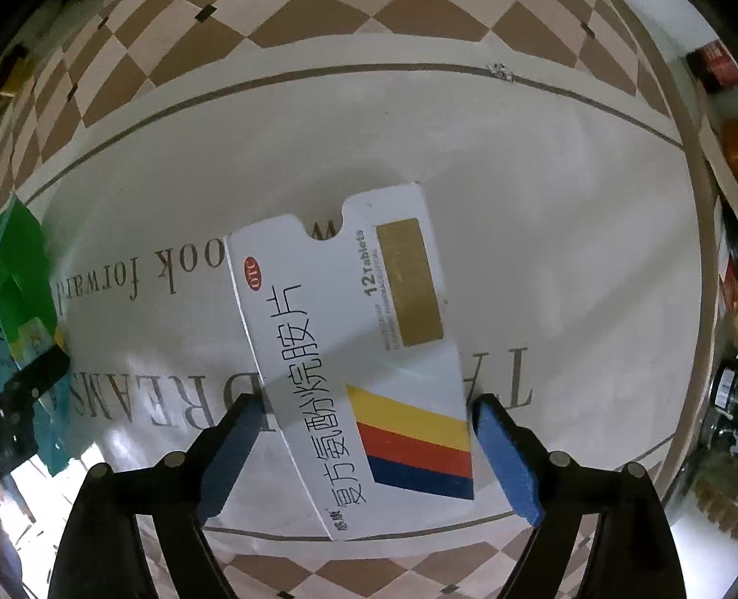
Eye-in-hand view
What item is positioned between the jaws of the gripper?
Box
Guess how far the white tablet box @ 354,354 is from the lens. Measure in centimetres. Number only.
10.6
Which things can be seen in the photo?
A medicine box, a printed cloth with a checked border, a green object at the left edge and the black and blue jaws of a gripper are visible.
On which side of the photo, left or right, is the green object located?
Left
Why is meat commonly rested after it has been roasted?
Resting allows the meat to retain more of its juices when it is carved.
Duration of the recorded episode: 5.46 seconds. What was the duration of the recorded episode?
The recorded episode lasted 5.46 seconds.
